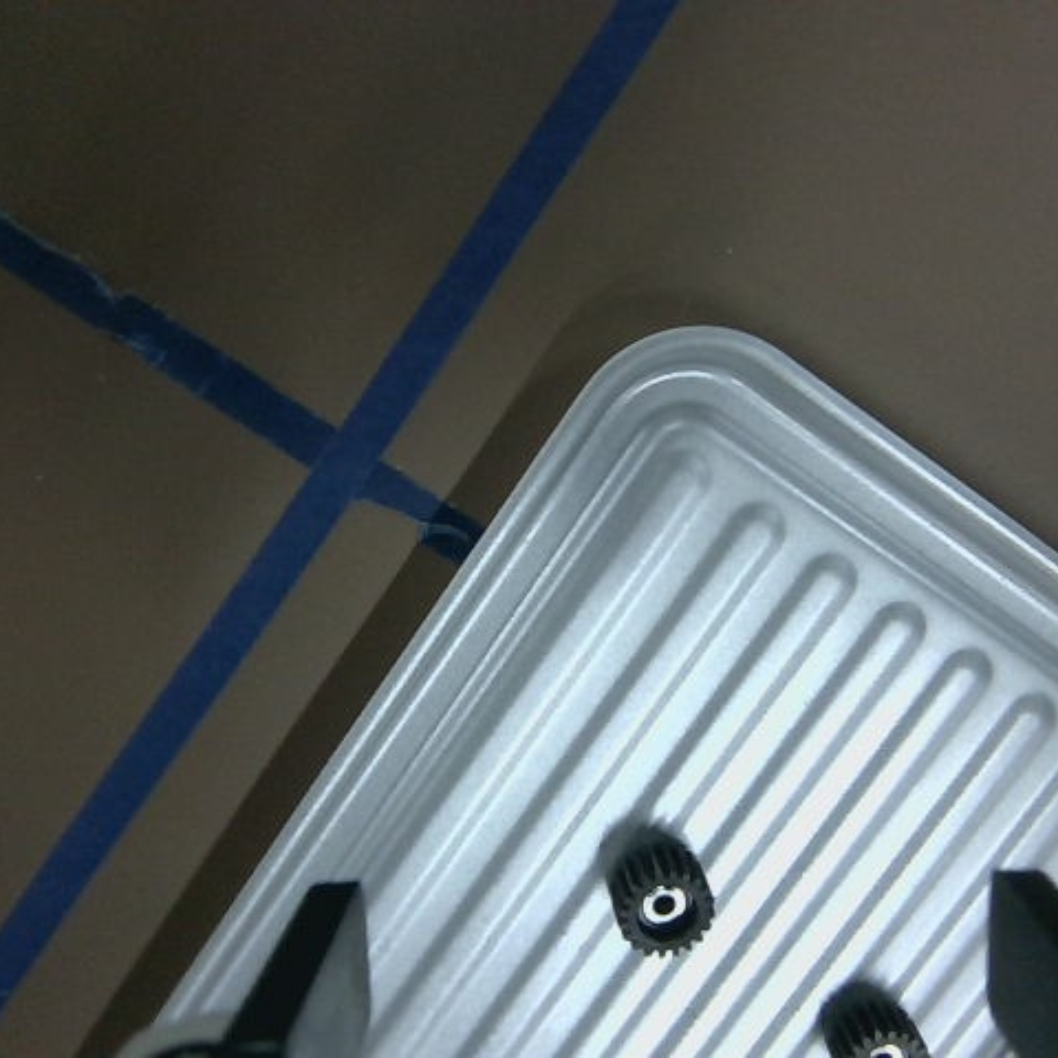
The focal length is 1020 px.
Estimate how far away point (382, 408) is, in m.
0.203
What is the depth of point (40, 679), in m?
0.205
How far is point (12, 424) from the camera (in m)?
0.195
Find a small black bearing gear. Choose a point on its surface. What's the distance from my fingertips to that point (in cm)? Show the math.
Where the fingertips would meet: at (672, 905), depth ~ 16.0 cm
Small black bearing gear: at (662, 898), depth ~ 22.4 cm
Ahead = object depth - fingertip depth = 22.4 - 16.0 = 6.4 cm
Right of the fingertips ~ 0.2 cm
Down from the fingertips ~ 2.3 cm
Straight-line distance = sqrt(ahead**2 + right**2 + down**2) = sqrt(6.4**2 + 0.2**2 + 2.3**2) = 6.8 cm
